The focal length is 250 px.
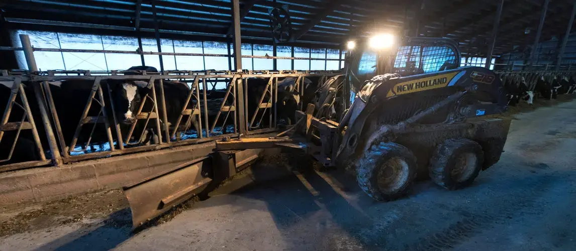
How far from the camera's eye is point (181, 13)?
32.8 feet

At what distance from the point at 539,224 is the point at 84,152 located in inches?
296

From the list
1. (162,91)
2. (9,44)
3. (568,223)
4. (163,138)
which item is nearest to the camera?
(568,223)

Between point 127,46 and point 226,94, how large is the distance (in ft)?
26.3

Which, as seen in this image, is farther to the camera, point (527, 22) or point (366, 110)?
point (527, 22)

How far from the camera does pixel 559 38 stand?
64.3 feet

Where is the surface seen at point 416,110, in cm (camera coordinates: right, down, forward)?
(219, -25, 417)

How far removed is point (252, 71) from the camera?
619 cm

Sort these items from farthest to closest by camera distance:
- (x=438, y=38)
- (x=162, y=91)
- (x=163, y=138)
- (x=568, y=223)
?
(x=163, y=138), (x=162, y=91), (x=438, y=38), (x=568, y=223)

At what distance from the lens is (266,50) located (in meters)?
14.9

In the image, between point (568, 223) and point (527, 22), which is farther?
point (527, 22)

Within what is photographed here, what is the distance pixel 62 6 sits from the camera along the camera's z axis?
8.32 metres

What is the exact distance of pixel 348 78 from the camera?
5.21 metres

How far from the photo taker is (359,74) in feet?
16.3

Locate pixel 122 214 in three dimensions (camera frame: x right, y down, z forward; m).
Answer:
(-2.50, 1.34, 3.71)

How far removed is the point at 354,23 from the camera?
13289 mm

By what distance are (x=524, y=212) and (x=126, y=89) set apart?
6.94m

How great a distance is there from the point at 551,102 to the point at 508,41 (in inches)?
466

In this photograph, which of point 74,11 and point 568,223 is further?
point 74,11

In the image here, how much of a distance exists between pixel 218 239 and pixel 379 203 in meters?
2.37

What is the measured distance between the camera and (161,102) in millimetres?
5797

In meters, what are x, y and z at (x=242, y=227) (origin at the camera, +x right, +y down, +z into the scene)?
(-0.61, 1.36, 3.28)

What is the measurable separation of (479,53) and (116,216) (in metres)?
25.7
